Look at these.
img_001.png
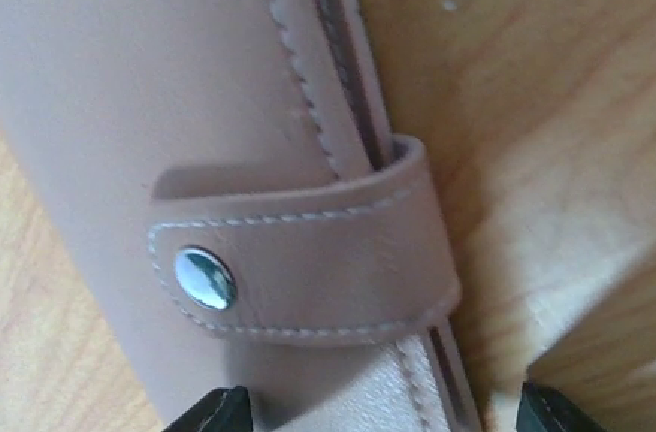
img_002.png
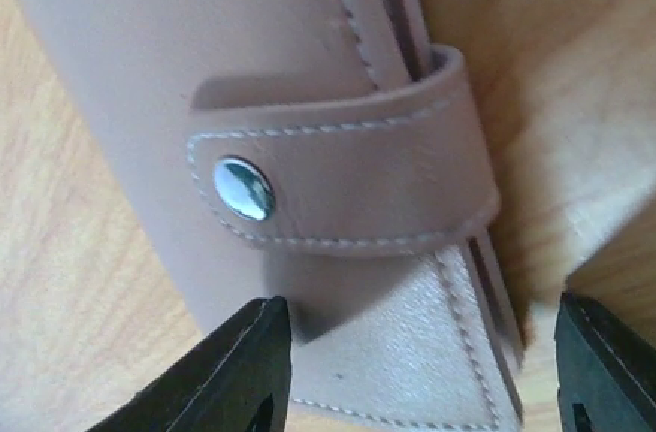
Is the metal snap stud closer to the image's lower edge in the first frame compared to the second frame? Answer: yes
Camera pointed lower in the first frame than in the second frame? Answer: no
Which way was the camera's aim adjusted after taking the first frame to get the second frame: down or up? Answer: down
